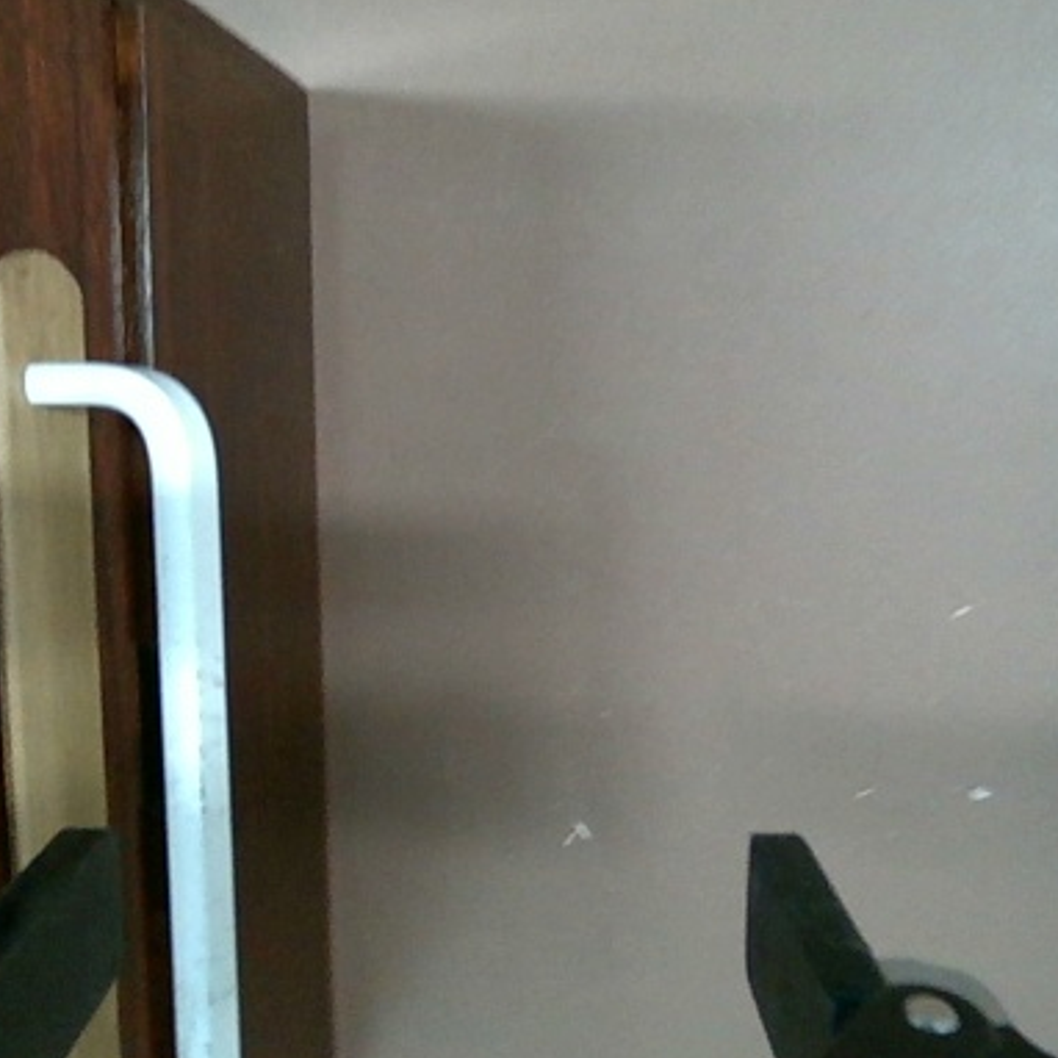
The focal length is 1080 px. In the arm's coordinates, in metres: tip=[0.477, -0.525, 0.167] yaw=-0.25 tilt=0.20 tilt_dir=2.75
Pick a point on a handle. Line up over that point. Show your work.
Handle: at (173, 427)
Spot straight below the gripper: (574, 647)
Offset right in the image ≈ -0.051 m
Offset up in the image ≈ 0.071 m
Image right, in the arm's axes = (cos(yaw), sin(yaw)) = (cos(-0.25), sin(-0.25)) = (0.969, -0.247)
Image up, in the arm's axes = (-sin(yaw), cos(yaw)) = (0.247, 0.969)
Move = offset right · image right + offset up · image up = -0.051 · (0.969, -0.247) + 0.071 · (0.247, 0.969) = (-0.032, 0.081) m
New position = tip + move = (0.477, -0.525) + (-0.032, 0.081) = (0.445, -0.444) m
Length of the move = √((-0.032)² + 0.081²) = 0.087 m
Already lined up (within 0.02 m)? 0.087 ≥ 0.02, so no
